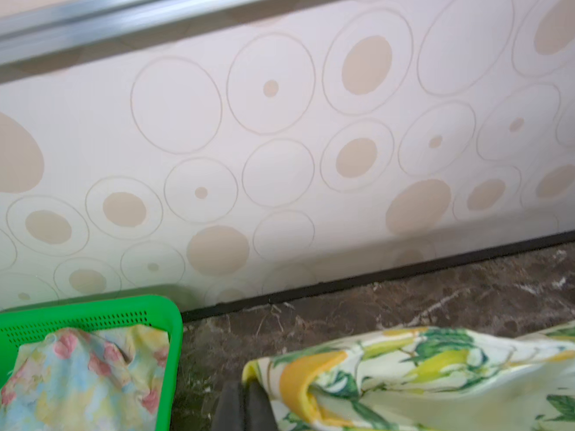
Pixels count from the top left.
From the camera, how far is the point at column 83, row 350? 355 mm
So how far away from us is the point at column 290, row 189 in this picture? 439 mm
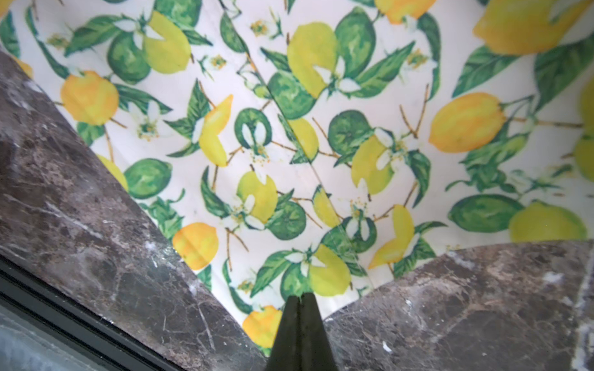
From the camera, how far is the point at column 130, row 151? 136 mm
So how far away from us is the point at column 158, row 300 in this picture? 179 mm
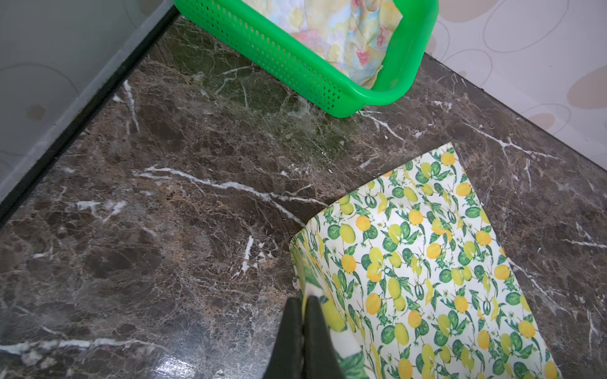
From the camera, how far is the point at column 150, row 294? 224 mm
So how far away from us is the point at column 328, row 28 in this picture? 314 mm
